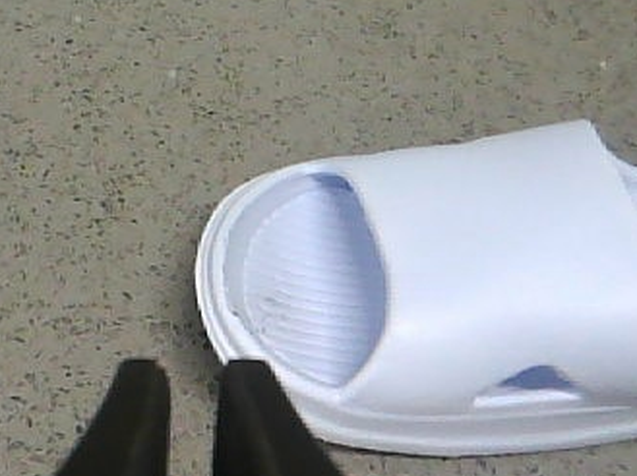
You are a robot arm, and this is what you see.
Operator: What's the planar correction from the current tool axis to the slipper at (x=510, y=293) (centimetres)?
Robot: right: 8.6 cm; down: 5.3 cm
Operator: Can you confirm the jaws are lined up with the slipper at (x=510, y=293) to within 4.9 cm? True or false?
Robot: false
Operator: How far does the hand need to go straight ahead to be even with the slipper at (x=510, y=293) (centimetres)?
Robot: around 12.9 cm
